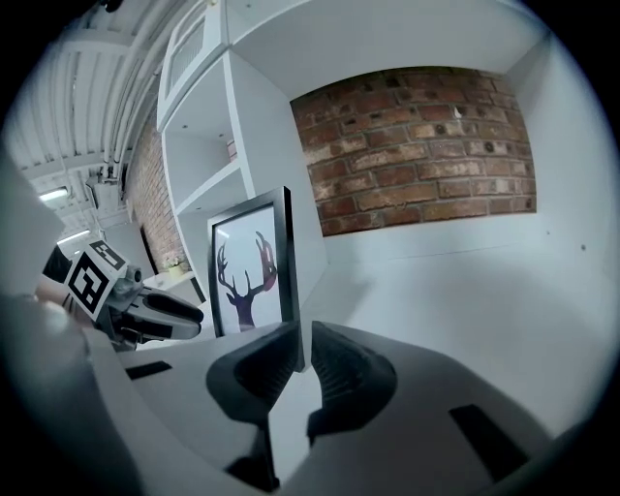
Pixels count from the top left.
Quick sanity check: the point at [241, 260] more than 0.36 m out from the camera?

No

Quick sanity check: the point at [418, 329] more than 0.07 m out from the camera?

Yes

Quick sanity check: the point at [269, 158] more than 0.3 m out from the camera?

No

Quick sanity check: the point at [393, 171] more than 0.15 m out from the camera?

Yes

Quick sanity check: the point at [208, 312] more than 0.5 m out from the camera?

No

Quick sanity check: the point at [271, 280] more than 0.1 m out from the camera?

Yes

